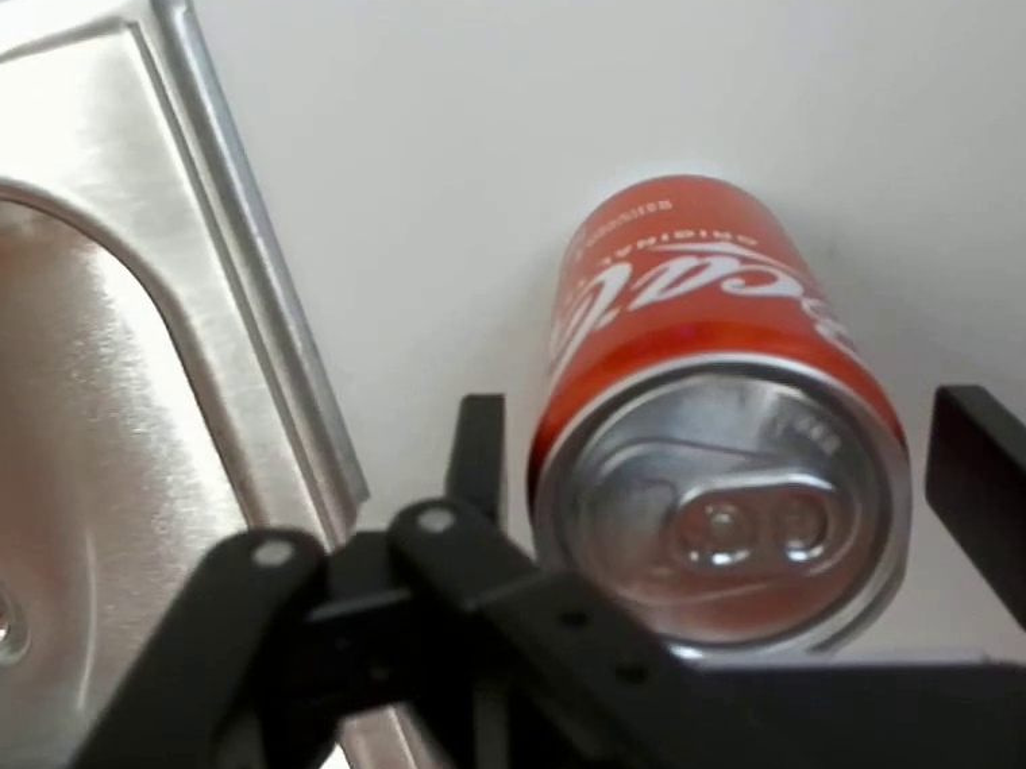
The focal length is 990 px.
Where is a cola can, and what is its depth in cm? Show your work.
Location: (718, 451)
Edges: (542, 416), (895, 416)
Size in the image = 895 - 542 = 353 px
Physical size ≈ 5.1 cm
Depth = focal length × physical size / size in the image = 990 × 5.1 / 353 = 14.3 cm
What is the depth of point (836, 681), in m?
0.095
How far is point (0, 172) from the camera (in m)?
0.231
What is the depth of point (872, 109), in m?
0.222
